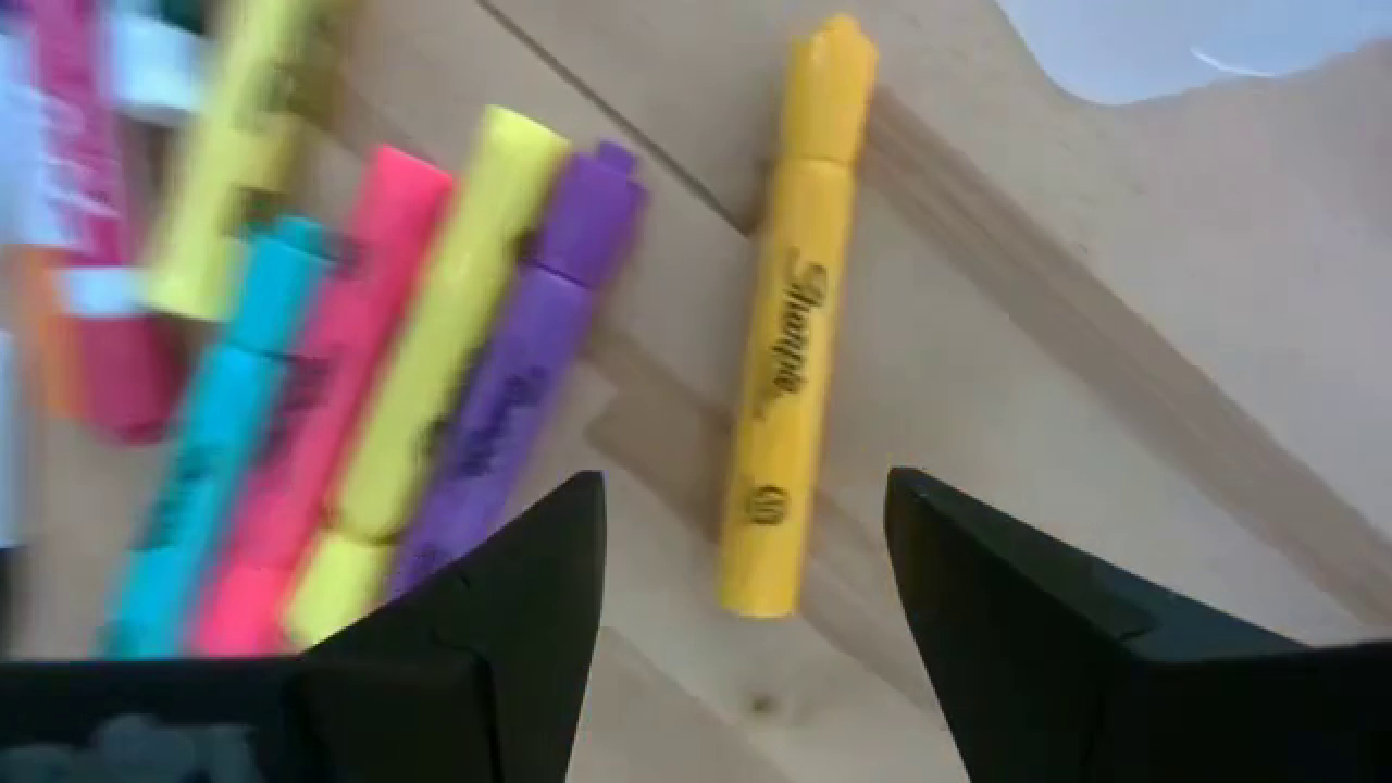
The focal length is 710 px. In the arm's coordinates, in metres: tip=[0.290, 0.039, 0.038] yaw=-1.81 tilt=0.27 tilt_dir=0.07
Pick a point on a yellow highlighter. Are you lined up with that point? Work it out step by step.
Yellow highlighter: pixel (771, 486)
Where the gripper would land: (757, 462)
Gap right in the image ≈ 0.002 m
Gap up in the image ≈ -0.005 m
Image right, in the arm's axes = (cos(yaw), sin(yaw)) = (cos(-1.81), sin(-1.81)) = (-0.237, -0.972)
Image up, in the arm's axes = (-sin(yaw), cos(yaw)) = (0.972, -0.237)
Move = gap right × image right + gap up × image up = 0.002 × (-0.237, -0.972) + (-0.005) × (0.972, -0.237) = (-0.005, -0.001) m
Goal = tip + move = (0.290, 0.039) + (-0.005, -0.001) = (0.285, 0.038) m
Length of the move = √((-0.005)² + (-0.001)²) = 0.005 m
Lined up (within 0.02 m)? 0.005 < 0.02, so yes
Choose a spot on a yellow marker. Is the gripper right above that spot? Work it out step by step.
Yellow marker: pixel (518, 151)
Where the gripper would land: (757, 462)
Gap right in the image ≈ -0.048 m
Gap up in the image ≈ 0.062 m
Image right, in the arm's axes = (cos(yaw), sin(yaw)) = (cos(-1.81), sin(-1.81)) = (-0.237, -0.972)
Image up, in the arm's axes = (-sin(yaw), cos(yaw)) = (0.972, -0.237)
Move = gap right × image right + gap up × image up = -0.048 × (-0.237, -0.972) + 0.062 × (0.972, -0.237) = (0.072, 0.032) m
Goal = tip + move = (0.290, 0.039) + (0.072, 0.032) = (0.362, 0.071) m
Length of the move = √(0.072² + 0.032²) = 0.079 m
Lined up (within 0.02 m)? 0.079 ≥ 0.02, so no
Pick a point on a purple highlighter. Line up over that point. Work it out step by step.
Purple highlighter: pixel (597, 196)
Where the gripper would land: (757, 462)
Gap right in the image ≈ -0.032 m
Gap up in the image ≈ 0.053 m
Image right, in the arm's axes = (cos(yaw), sin(yaw)) = (cos(-1.81), sin(-1.81)) = (-0.237, -0.972)
Image up, in the arm's axes = (-sin(yaw), cos(yaw)) = (0.972, -0.237)
Move = gap right × image right + gap up × image up = -0.032 × (-0.237, -0.972) + 0.053 × (0.972, -0.237) = (0.059, 0.019) m
Goal = tip + move = (0.290, 0.039) + (0.059, 0.019) = (0.349, 0.058) m
Length of the move = √(0.059² + 0.019²) = 0.062 m
Lined up before the move (within 0.02 m)? 0.062 ≥ 0.02, so no
